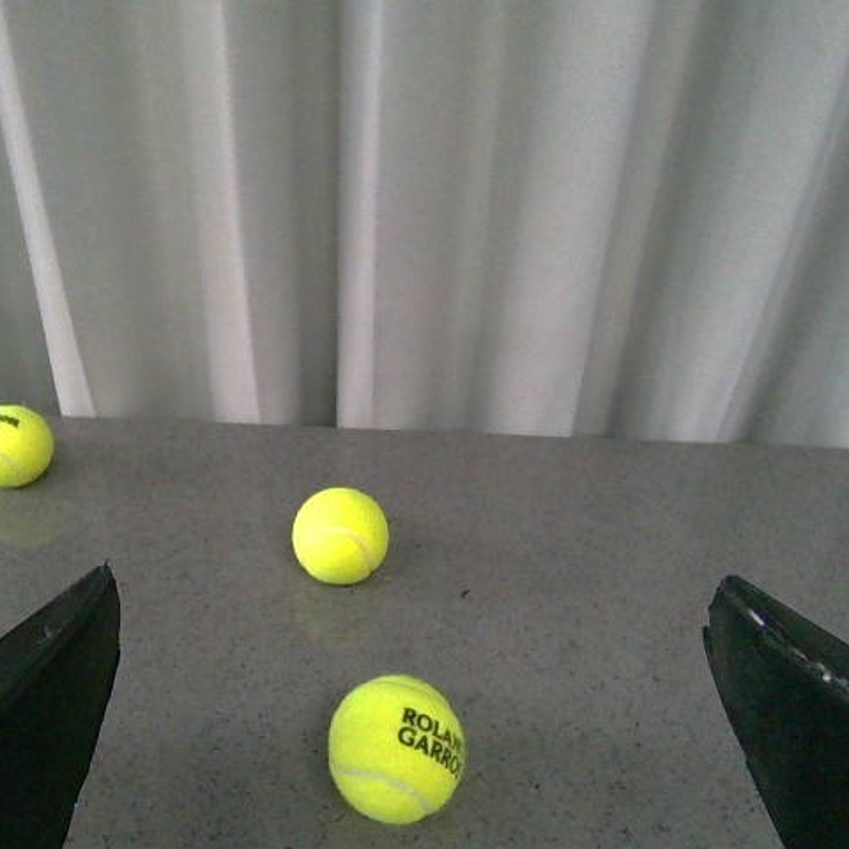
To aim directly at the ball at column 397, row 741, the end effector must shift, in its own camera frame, down.
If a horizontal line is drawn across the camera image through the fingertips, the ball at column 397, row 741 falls below it.
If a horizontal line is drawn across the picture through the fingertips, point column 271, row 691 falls below it.
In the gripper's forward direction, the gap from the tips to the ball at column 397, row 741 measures 0.13 m.
